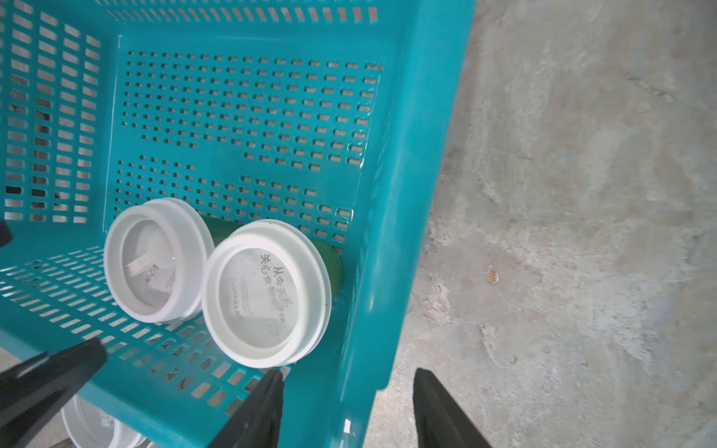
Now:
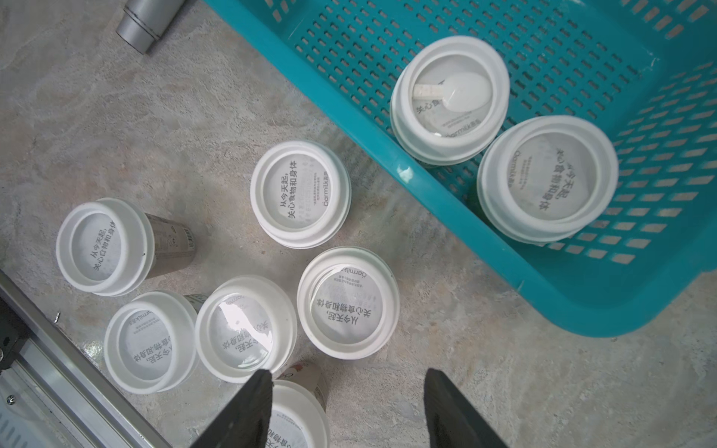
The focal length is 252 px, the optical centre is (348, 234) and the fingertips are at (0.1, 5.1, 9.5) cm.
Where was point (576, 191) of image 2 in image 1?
[291, 295]
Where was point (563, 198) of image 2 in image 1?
[291, 304]
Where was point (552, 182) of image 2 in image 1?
[270, 296]
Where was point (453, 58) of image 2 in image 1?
[144, 224]
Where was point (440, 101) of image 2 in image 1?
[155, 265]
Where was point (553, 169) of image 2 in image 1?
[264, 282]
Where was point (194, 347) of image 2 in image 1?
out of view
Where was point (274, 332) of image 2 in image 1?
out of view
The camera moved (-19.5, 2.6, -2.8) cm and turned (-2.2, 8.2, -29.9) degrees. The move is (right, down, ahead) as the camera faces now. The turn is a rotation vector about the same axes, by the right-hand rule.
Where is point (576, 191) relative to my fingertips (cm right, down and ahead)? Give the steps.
Match in image 1: (291, 295)
Lens distortion: small
With the camera's turn undone = (291, 295) rotated by (2.2, -8.2, 29.9) degrees = (232, 241)
Disparity in x = 232 - 576 = -344 px
Pixels from centre = 232 - 348 = -116 px
Depth = (focal length × move right - pixels from centre × move ahead) / disparity = (252 × (-19.5) - (-116) × (-2.8)) / (-344) = (-4914 - 324.8) / (-344) = -5238.8 / (-344) = 15.2 cm
Right of the camera = (x - centre x) × depth / focal length = (576 - 348) × 15.2 / 252 = 13.8 cm
Down from the camera = (y - centre y) × depth / focal length = (191 - 234) × 15.2 / 252 = -2.6 cm
Offset = (right, down, depth) - fingertips = (13.8, -2.6, 15.2) - (0.1, 5.1, 9.5) = (13.7, -7.7, 5.7) cm
Would closing now pinch that exact spot? no
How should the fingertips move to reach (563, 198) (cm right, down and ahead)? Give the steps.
Match in image 1: (291, 304)
Lens distortion: small
With the camera's turn undone = (291, 304) rotated by (2.2, -8.2, 29.9) degrees = (227, 249)
Disparity in x = 227 - 563 = -336 px
Pixels from centre = 227 - 348 = -121 px
Depth = (focal length × move right - pixels from centre × move ahead) / disparity = (252 × (-19.5) - (-121) × (-2.8)) / (-336) = (-4914 - 338.8) / (-336) = -5252.8 / (-336) = 15.6 cm
Right of the camera ≈ 13.4 cm
Down from the camera ≈ -2.1 cm
Offset = (right, down, depth) - fingertips = (13.4, -2.1, 15.6) - (0.1, 5.1, 9.5) = (13.3, -7.2, 6.1) cm
Would closing now pinch that exact spot? no
